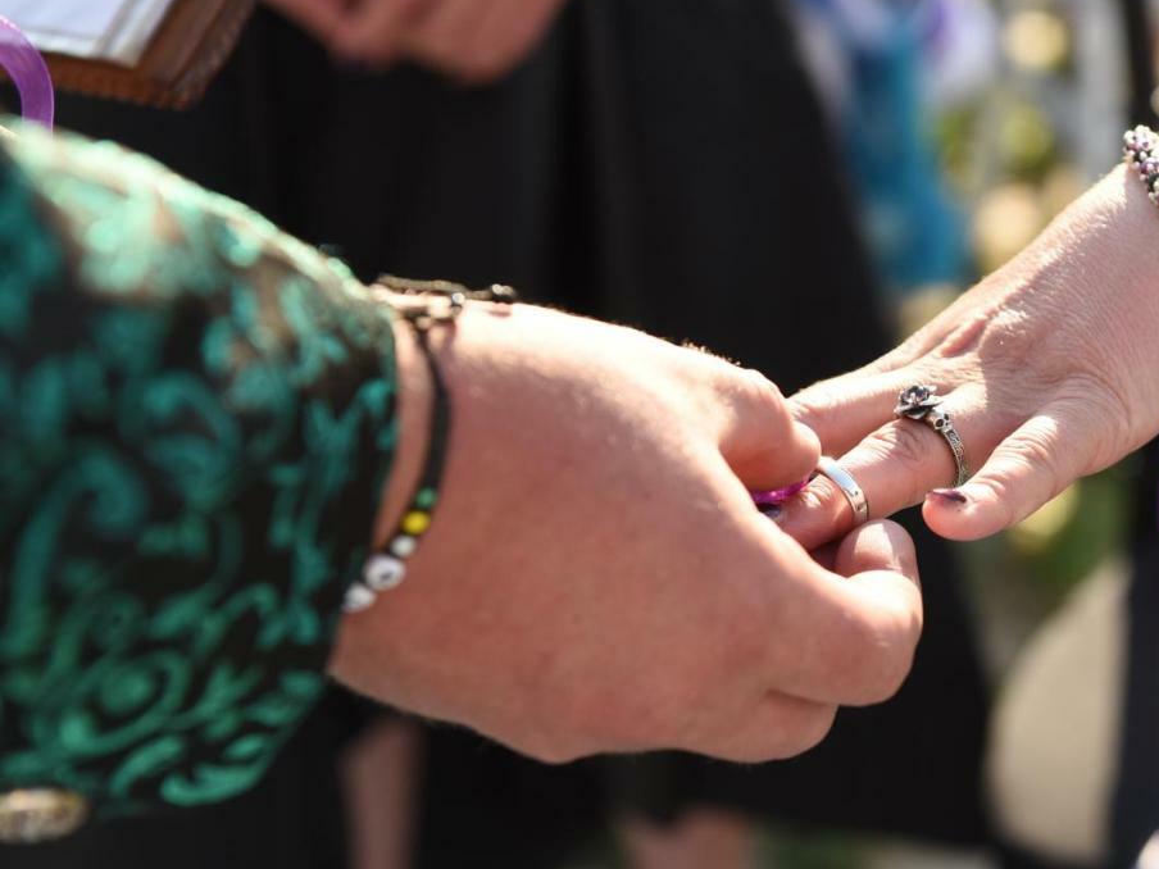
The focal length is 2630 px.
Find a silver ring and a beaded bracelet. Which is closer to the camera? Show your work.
Silver ring: pixel (936, 419), depth: about 52.9 cm
Beaded bracelet: pixel (437, 437), depth: about 46.7 cm
Comparison: 46.7 < 52.9
Closer: beaded bracelet
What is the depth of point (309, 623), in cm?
46.2
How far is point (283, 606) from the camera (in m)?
0.456
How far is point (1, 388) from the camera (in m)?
0.415
